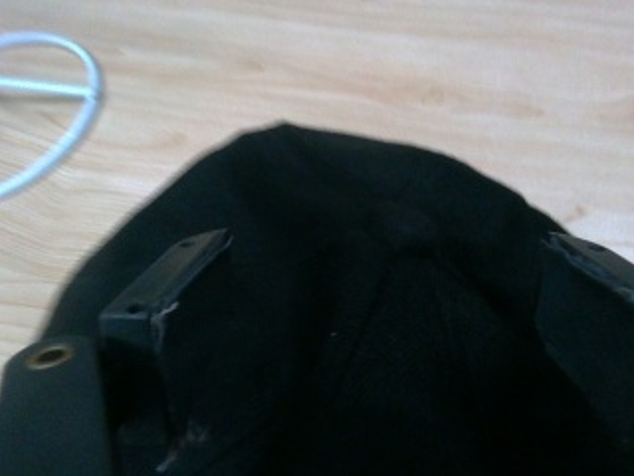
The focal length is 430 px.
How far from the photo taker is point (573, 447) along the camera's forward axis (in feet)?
0.42

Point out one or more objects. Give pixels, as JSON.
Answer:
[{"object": "base ring", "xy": [20, 127]}]

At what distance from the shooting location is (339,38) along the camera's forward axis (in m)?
0.27

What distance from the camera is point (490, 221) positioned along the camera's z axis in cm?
18.6

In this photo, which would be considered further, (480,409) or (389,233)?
(389,233)

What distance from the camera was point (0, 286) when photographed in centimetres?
21.1

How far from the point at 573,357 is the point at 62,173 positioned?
9.97 inches

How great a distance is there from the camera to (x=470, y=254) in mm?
179

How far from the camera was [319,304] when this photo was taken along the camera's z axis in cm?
17.6

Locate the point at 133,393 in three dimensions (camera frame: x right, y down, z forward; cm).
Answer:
(-3.0, 2.6, 7.2)

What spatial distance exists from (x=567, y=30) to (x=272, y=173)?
0.20 m

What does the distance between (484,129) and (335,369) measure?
0.15 m

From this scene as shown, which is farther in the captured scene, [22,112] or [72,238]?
[22,112]

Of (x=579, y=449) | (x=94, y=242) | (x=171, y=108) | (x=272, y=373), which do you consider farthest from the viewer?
(x=171, y=108)

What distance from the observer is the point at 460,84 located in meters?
0.24

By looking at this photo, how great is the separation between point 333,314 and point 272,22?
20.7cm

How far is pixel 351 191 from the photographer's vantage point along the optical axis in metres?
0.20

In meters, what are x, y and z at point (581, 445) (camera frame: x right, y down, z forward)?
(0.081, 0.064, 0.127)
